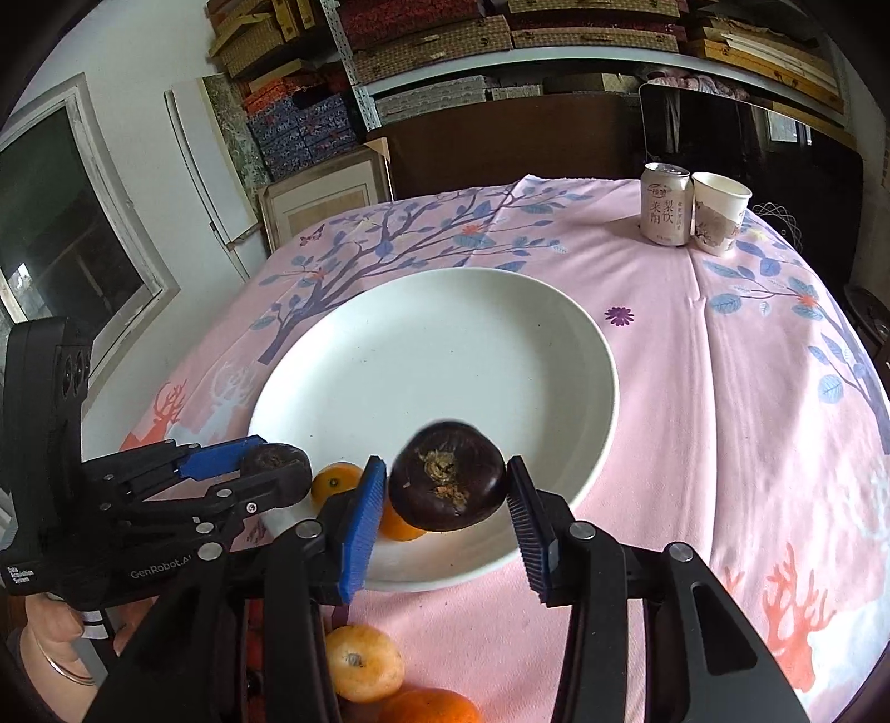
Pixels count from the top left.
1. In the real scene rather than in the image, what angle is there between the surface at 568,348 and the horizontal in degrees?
Around 39 deg
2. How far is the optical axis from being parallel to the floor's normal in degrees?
Around 47 deg
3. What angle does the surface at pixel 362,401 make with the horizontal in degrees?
Around 1 deg
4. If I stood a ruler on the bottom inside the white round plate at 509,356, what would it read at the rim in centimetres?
Around 3.1 centimeters
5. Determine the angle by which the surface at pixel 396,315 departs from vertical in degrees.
Around 57 deg
